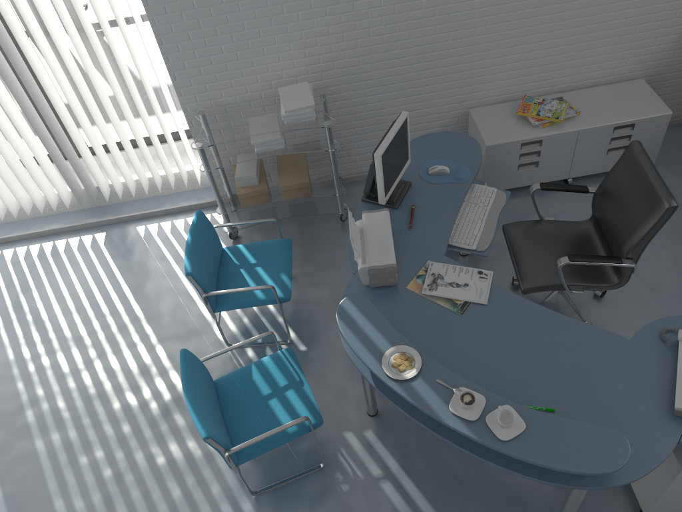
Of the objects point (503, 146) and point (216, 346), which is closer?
point (216, 346)

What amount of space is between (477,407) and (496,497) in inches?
36.3

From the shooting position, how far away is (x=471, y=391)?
2234 mm

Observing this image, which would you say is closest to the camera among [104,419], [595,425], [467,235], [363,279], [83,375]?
[595,425]

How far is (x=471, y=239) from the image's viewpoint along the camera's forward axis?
3007 millimetres

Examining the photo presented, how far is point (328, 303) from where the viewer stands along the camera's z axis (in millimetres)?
3745

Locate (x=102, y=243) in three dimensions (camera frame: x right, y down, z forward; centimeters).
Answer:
(-176, -10, 436)

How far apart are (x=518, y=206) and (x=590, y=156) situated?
1.90 ft

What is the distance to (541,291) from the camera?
10.2ft

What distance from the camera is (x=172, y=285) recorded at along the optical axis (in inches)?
157

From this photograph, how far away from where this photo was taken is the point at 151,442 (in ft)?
10.7

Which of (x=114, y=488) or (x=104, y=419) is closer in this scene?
(x=114, y=488)

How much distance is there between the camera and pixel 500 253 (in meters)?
3.85

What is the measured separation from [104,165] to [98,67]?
27.7 inches

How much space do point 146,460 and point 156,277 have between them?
1325mm

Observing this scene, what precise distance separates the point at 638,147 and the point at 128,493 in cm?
316

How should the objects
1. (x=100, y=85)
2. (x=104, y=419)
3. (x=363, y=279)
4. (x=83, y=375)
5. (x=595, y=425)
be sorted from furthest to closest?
1. (x=100, y=85)
2. (x=83, y=375)
3. (x=104, y=419)
4. (x=363, y=279)
5. (x=595, y=425)

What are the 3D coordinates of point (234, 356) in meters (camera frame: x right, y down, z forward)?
(-0.64, 0.60, 3.56)

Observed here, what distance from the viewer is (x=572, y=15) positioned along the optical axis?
3.75m

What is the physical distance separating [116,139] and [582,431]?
3952 mm

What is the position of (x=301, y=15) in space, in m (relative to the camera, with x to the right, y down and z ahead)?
(-0.24, -1.44, 3.53)

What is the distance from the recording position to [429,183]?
3.25 m

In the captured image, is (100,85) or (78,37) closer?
(78,37)
